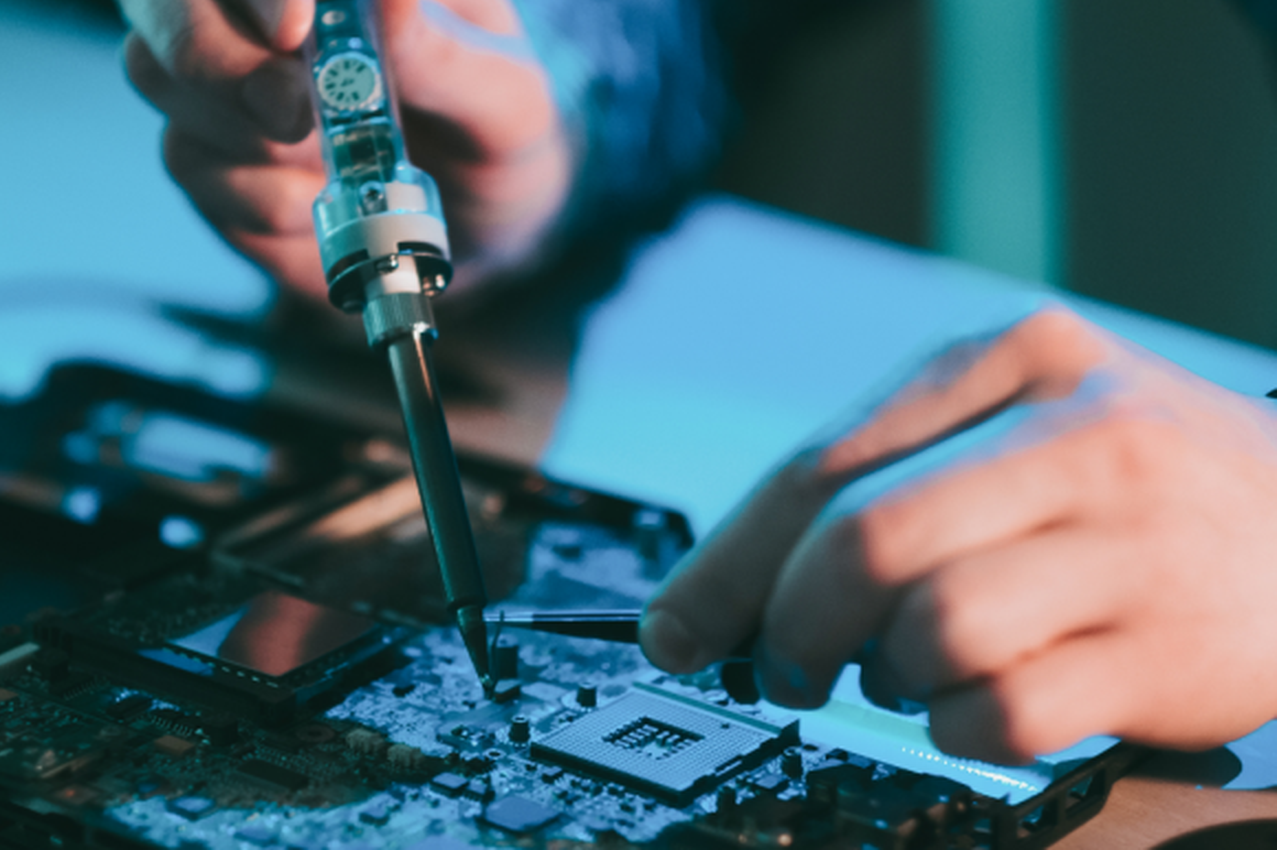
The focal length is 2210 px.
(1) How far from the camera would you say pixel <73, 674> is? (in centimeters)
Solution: Depth: 38.6 cm.
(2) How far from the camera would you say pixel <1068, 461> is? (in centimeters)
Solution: Depth: 35.3 cm.
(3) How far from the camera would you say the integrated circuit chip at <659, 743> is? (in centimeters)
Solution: Depth: 36.4 cm.
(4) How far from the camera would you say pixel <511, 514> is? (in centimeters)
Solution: Depth: 47.0 cm.
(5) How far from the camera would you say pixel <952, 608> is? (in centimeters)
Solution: Depth: 34.3 cm.
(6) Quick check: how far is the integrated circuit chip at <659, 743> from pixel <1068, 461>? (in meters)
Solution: Roughly 0.081 m.
